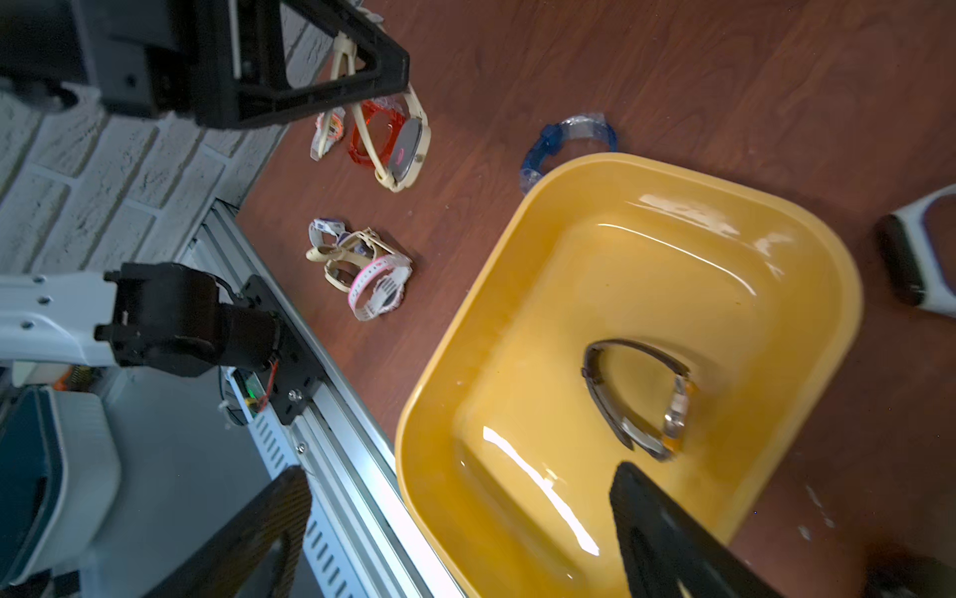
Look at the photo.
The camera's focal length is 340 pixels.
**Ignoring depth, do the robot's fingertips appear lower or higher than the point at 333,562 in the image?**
higher

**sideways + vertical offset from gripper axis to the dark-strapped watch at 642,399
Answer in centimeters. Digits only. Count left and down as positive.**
-11.4, 6.4

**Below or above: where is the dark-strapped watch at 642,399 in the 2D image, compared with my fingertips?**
above

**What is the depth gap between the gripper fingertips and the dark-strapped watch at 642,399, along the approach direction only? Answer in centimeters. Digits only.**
10.2

